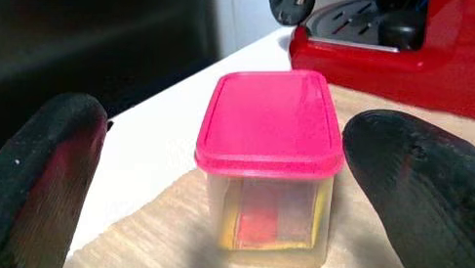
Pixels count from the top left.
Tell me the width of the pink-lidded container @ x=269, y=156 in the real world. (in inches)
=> 2.3
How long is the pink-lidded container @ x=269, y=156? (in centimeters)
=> 10.2
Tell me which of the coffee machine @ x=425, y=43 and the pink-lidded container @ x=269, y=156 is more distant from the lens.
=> coffee machine
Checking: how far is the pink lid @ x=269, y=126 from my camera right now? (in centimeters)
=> 18.1
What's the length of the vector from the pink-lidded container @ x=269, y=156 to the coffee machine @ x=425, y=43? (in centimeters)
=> 19.8
